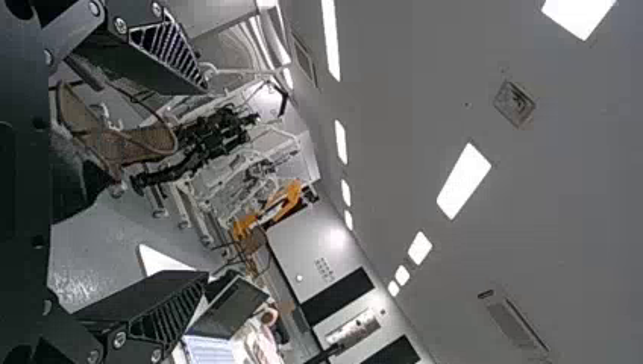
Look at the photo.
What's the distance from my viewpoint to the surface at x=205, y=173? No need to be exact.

~5.2 m

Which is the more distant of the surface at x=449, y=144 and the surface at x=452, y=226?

The surface at x=452, y=226

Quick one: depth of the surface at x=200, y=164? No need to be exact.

~3.3 m

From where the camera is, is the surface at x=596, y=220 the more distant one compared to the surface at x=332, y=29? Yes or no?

No

